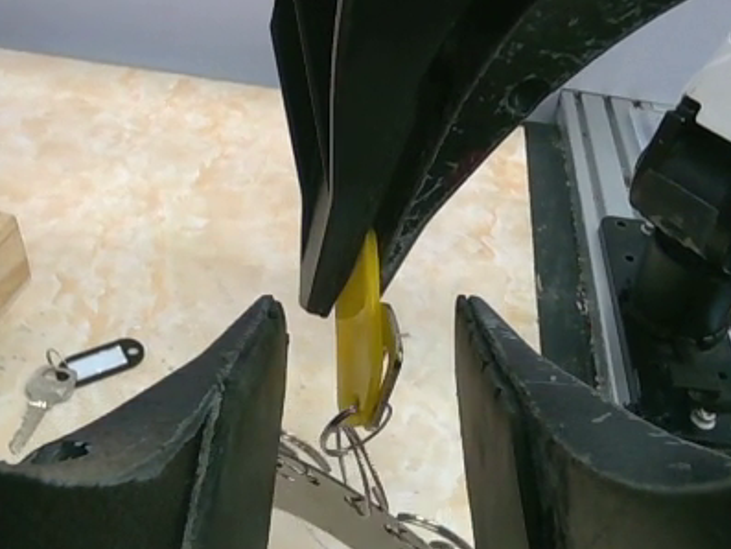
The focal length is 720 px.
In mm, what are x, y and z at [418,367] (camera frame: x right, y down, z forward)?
(32, 55, 435)

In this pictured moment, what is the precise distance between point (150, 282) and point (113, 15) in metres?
0.392

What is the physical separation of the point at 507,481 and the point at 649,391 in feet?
1.208

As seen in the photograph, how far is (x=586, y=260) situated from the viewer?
0.533 m

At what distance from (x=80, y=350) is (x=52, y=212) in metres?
0.136

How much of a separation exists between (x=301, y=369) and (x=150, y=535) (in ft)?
1.199

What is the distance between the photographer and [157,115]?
0.613 m

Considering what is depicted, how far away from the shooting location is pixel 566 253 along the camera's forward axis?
55.0 cm

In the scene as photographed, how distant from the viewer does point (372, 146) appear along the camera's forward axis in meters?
0.137

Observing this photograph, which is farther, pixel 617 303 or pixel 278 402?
pixel 617 303

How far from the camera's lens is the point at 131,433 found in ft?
0.266

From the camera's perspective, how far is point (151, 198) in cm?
52.9

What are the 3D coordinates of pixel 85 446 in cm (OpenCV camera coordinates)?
(-2.9, 1.8, 7.6)

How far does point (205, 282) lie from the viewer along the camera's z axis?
18.52 inches

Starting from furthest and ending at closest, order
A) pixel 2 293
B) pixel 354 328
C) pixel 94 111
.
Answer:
pixel 94 111 → pixel 2 293 → pixel 354 328

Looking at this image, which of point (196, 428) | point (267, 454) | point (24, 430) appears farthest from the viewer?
point (24, 430)

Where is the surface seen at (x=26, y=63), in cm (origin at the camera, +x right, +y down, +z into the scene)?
(-31.7, -19.7, 65.7)

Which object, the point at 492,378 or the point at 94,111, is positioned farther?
the point at 94,111

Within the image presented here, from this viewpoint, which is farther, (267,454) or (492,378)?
(267,454)

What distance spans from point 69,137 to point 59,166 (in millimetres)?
43

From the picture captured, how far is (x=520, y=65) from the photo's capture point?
0.400 ft

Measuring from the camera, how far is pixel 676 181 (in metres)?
0.386

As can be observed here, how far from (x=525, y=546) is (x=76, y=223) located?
0.477m
